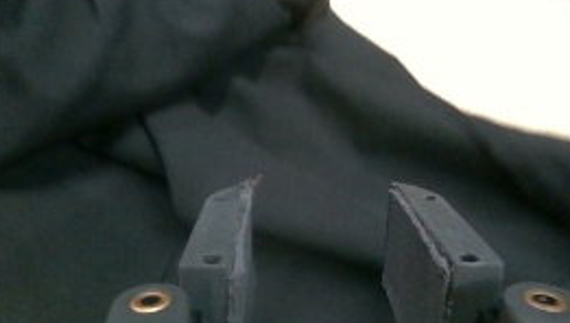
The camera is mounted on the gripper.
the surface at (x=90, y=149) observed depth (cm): 21.1
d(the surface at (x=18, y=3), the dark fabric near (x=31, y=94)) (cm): 3.7
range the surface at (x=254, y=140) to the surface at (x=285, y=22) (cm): 7.2
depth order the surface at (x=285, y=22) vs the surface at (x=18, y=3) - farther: surface at (x=285, y=22)
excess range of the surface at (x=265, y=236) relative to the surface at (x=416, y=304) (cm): 11.9
